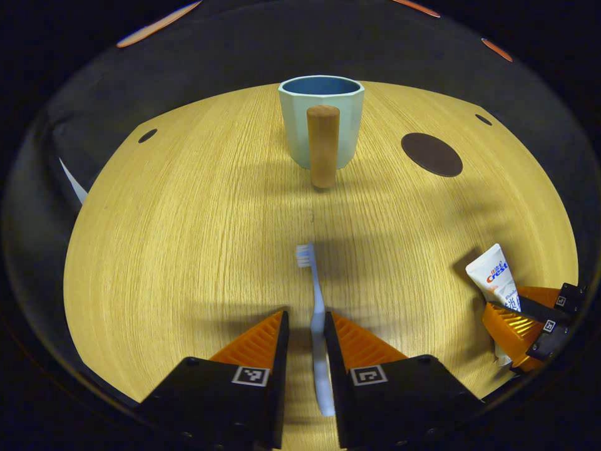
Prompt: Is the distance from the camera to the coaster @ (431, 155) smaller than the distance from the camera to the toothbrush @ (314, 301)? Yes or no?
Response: no

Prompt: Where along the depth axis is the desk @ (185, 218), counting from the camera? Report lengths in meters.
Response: about 0.202 meters

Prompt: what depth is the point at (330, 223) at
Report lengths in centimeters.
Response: about 18.5 centimeters

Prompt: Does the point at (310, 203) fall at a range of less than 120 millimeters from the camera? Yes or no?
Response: no

